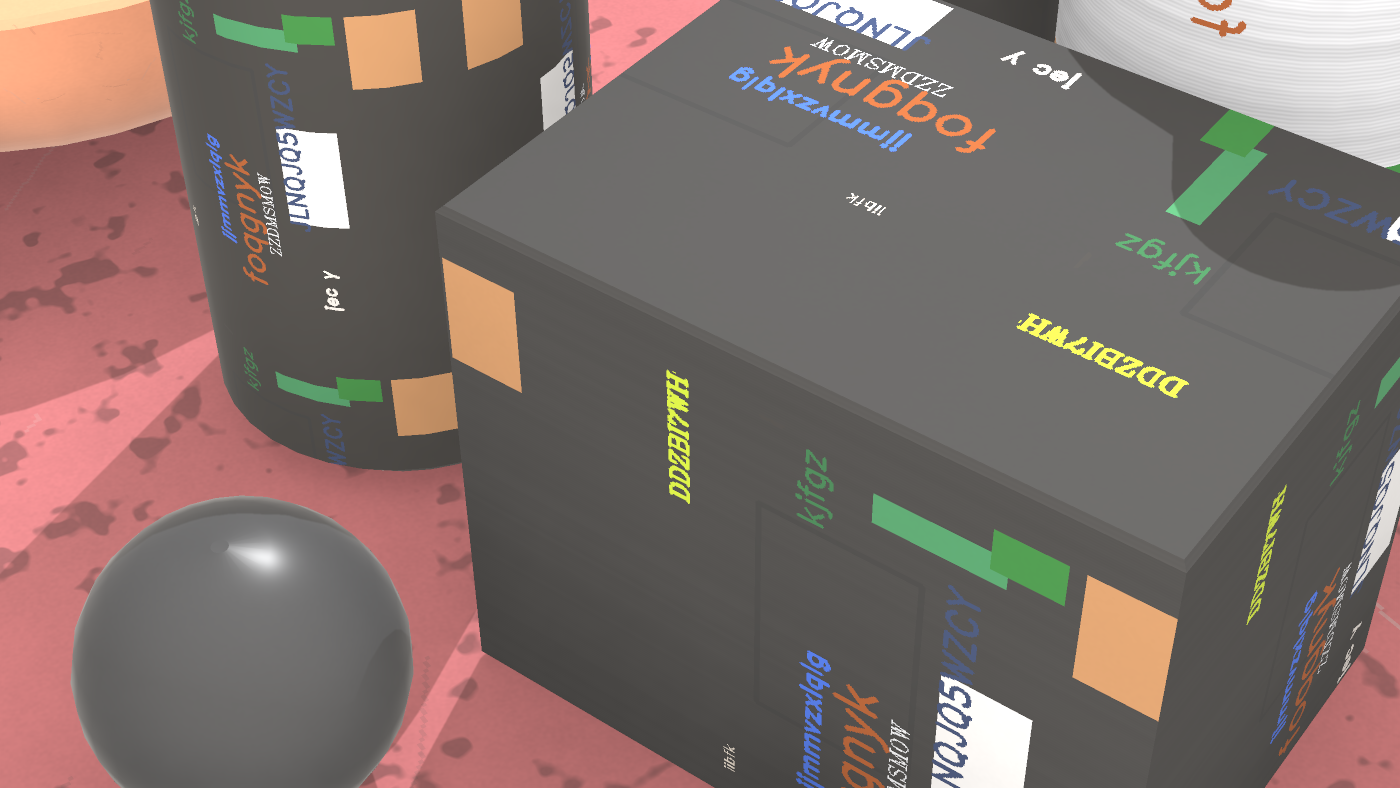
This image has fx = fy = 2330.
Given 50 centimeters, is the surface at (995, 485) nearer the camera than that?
yes
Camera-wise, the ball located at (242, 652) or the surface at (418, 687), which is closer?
Comparing the ball located at (242, 652) and the surface at (418, 687), the smaller distance from the camera belongs to the ball located at (242, 652).
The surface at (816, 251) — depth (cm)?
From the viewpoint of this photo, the surface at (816, 251) is 26.7 centimeters away.
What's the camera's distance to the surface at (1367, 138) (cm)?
The estimated depth of the surface at (1367, 138) from the camera is 30.3 centimeters.
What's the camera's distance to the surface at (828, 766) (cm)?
From the lens, the surface at (828, 766) is about 28.8 centimeters away.
